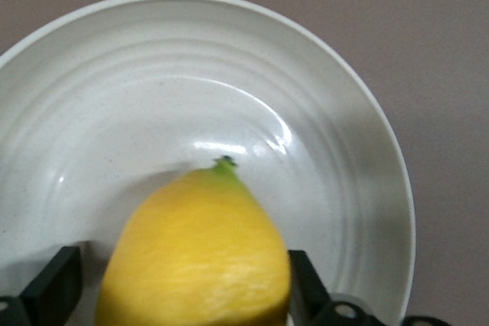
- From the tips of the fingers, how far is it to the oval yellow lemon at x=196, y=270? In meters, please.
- Measured at the fingertips, my distance to the oval yellow lemon at x=196, y=270 is 0.056 m.
